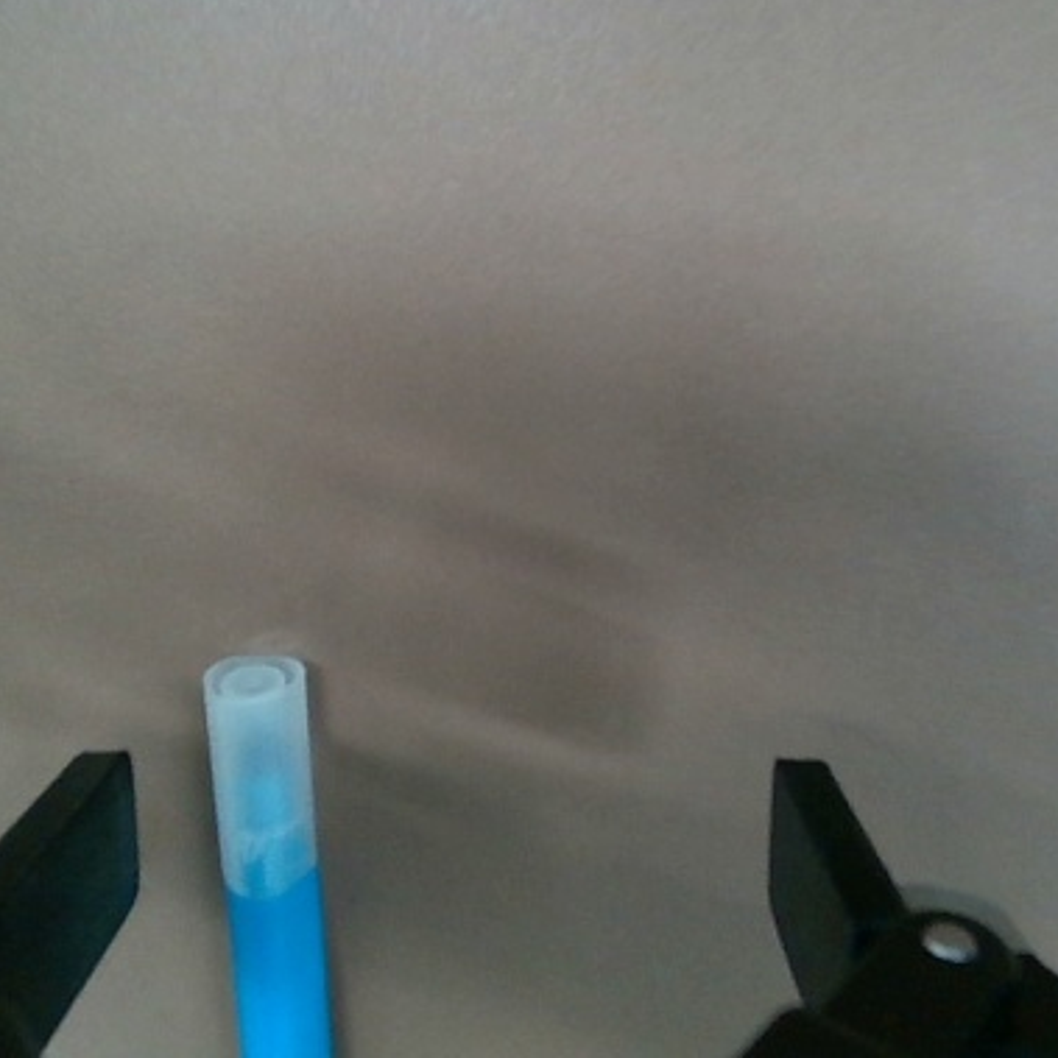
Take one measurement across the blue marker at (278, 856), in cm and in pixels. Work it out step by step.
True size ~ 1.5 cm
Edges: (220, 861), (315, 854)
Apparent size = sqrt((315 - 220)**2 + (861 - 854)**2) = 95 px
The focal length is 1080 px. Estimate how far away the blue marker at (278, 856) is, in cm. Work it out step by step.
Distance = focal length * true size / apparent size = 1080 * 1.5 / 95 = 17.1 cm
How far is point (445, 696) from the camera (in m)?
0.175
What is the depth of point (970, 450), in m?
0.163
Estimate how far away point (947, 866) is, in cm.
18.1
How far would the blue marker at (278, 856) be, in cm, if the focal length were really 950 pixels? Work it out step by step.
Distance = focal length * true size / apparent size = 950 * 1.5 / 95 = 15.0 cm
